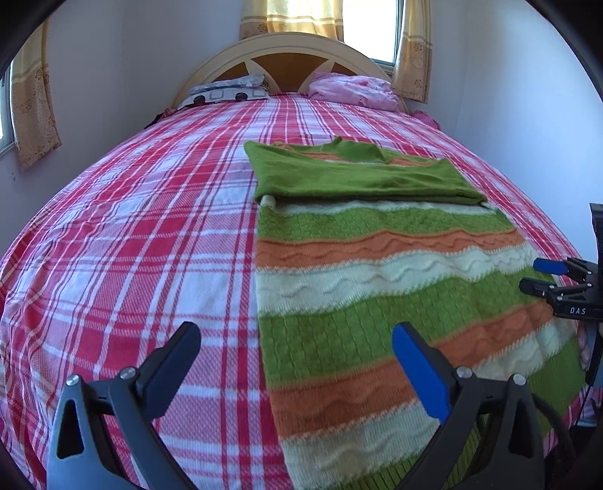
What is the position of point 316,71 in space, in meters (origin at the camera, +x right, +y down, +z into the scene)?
(0.161, -1.392, 1.310)

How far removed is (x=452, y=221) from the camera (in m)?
0.231

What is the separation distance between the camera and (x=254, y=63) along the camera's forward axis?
4.091 feet

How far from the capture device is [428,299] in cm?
16.0

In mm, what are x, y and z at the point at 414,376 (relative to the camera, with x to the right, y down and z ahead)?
(51, 50, 79)

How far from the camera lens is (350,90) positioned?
3.643 ft

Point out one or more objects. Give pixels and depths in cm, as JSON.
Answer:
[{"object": "red plaid bedsheet", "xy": [150, 225], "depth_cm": 24.3}]

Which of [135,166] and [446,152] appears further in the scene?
[446,152]

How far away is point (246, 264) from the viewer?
20.1cm

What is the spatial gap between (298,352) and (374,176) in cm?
25.7

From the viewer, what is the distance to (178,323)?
154mm

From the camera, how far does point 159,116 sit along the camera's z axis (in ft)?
4.484

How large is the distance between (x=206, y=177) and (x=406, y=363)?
357 millimetres

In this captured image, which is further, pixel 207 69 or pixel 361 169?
pixel 207 69

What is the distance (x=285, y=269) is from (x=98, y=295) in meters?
0.186

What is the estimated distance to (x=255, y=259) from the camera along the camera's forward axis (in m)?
0.196

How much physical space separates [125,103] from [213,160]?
1.979 meters
